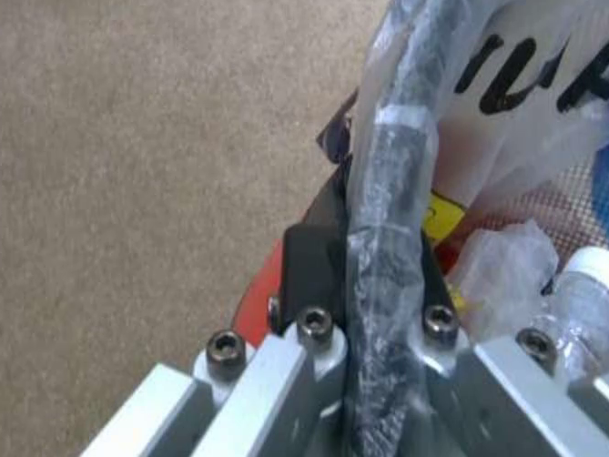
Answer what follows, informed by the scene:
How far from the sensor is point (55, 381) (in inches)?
15.50

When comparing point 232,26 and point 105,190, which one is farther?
point 232,26

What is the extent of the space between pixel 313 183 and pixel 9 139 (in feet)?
1.101

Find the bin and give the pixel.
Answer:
[261,301]

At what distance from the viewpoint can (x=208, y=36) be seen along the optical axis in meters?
0.604

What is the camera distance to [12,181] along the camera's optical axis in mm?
448

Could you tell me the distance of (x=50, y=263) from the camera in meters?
0.429

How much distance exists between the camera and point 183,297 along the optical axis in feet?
1.502

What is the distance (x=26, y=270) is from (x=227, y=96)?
274 millimetres

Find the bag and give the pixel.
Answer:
(509,25)

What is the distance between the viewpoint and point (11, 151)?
46.0 cm

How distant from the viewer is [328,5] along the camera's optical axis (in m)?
0.709

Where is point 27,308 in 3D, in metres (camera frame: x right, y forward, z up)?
(-0.253, 0.409, -0.054)

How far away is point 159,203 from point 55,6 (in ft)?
0.805

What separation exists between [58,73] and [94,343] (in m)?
0.251

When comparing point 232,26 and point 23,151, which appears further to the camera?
point 232,26

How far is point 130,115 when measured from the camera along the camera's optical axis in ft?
1.706

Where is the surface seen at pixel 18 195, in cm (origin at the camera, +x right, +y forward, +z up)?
(-28.6, 44.5, 2.5)
